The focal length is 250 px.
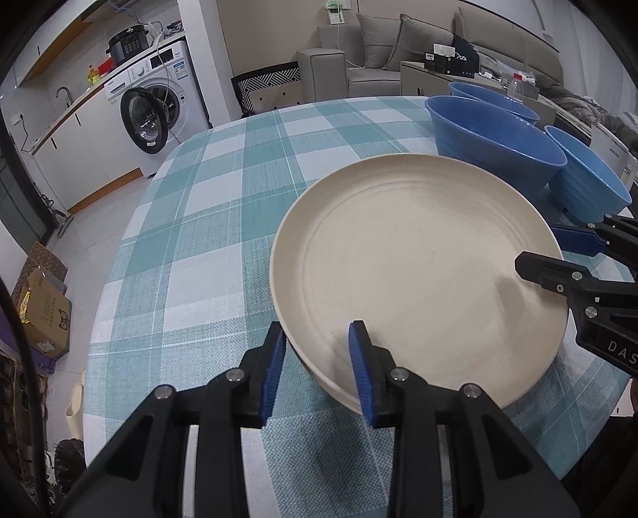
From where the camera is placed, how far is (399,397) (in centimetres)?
6.7

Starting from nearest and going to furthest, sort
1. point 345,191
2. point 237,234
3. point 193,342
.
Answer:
point 193,342 < point 345,191 < point 237,234

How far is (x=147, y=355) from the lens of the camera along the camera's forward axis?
0.15m

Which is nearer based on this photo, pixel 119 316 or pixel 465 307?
pixel 465 307

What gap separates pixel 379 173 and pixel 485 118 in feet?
0.66

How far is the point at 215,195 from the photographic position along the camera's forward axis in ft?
0.90

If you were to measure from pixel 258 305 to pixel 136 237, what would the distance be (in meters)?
0.21

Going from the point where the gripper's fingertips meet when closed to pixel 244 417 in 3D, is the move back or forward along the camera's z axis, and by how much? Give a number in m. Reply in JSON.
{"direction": "back", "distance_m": 0.068}

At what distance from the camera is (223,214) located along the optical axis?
246mm

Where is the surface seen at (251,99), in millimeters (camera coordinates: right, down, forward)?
(-531, -1335, 1592)

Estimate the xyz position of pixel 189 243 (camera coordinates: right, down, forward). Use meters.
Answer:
(-0.131, -0.022, 0.226)

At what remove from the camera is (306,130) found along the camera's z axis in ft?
1.20

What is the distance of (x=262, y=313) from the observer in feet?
0.56

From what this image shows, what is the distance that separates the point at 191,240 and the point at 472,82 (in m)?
0.94

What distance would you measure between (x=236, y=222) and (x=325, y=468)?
0.735 feet

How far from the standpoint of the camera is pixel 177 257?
21.7cm

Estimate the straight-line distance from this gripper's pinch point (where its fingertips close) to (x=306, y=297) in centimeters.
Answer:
2.2

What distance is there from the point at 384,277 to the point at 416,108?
1.505ft

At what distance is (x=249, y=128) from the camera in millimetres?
411

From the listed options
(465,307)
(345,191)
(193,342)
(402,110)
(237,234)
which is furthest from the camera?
(402,110)

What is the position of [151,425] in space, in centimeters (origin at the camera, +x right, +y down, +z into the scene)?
(-5.0, 4.8, 4.9)

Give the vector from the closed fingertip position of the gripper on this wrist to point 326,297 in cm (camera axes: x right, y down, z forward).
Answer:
(0.6, -1.5, 1.7)

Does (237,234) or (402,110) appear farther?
(402,110)

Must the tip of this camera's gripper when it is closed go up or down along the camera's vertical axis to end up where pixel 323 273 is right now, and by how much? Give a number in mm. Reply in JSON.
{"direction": "up", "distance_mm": 29}

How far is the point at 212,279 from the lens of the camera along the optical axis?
19.3 centimetres

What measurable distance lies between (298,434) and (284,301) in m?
0.08

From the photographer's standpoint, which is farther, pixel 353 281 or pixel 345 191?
pixel 345 191
